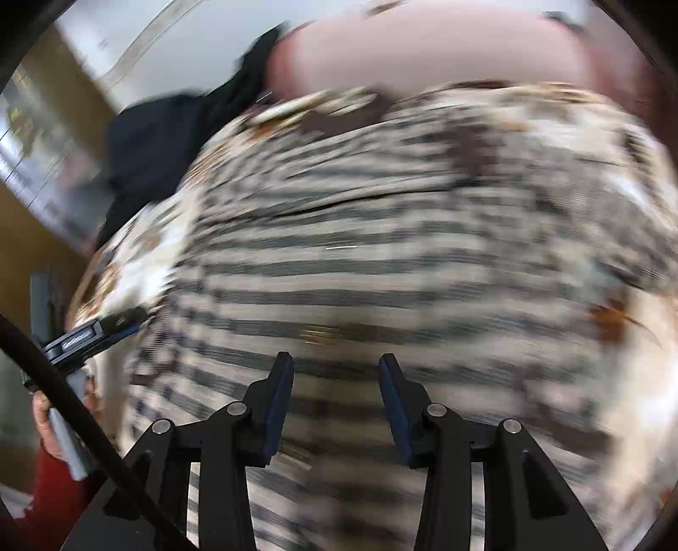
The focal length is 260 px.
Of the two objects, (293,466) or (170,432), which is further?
(293,466)

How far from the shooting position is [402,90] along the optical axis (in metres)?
0.425

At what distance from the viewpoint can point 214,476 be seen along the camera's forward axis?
0.047 metres

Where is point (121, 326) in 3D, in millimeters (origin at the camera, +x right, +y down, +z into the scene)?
(-256, 45, 236)

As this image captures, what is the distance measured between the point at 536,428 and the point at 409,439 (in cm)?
12.0

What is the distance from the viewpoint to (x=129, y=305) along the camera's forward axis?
31.3 cm

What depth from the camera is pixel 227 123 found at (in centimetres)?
49.3

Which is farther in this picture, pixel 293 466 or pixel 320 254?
pixel 320 254

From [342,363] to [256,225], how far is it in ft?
0.621

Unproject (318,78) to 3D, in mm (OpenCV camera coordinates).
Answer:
(-36, -464, 439)

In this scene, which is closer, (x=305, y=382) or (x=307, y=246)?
(x=305, y=382)

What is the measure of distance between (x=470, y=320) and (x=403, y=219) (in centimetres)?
11.3

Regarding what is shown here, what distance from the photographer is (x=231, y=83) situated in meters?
0.465

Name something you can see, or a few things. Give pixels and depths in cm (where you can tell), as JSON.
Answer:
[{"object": "wooden cabinet", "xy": [21, 243]}, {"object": "shirt", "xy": [403, 254], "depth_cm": 21.3}]

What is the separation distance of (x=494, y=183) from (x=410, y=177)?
0.295ft

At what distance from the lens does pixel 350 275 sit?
218 millimetres

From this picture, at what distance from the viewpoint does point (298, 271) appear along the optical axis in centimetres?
23.8

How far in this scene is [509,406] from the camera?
0.406ft
